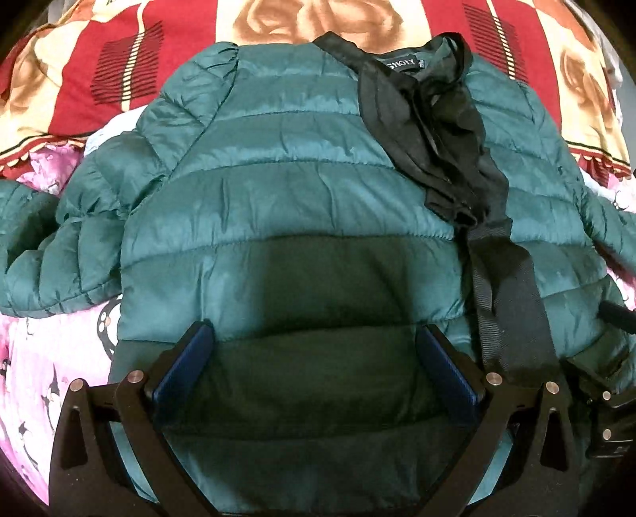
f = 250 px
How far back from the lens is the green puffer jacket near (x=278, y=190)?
approx. 13.3 centimetres
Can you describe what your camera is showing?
A teal-green quilted puffer jacket with a loose black strip near its collar is spread out over patterned red, cream and pink bedding, with dark gripper jaws in the foreground.
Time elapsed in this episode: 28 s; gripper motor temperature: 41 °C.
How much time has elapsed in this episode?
28 s
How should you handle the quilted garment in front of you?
Grip the fabric gently and lift it slowly so the thin quilted shell doesn't snag or tear.
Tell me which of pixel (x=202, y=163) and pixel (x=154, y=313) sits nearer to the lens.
pixel (x=154, y=313)
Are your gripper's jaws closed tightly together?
No, they're apart.
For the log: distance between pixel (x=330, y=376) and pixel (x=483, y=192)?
approx. 15.4 centimetres
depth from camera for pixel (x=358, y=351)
approx. 10.4 centimetres
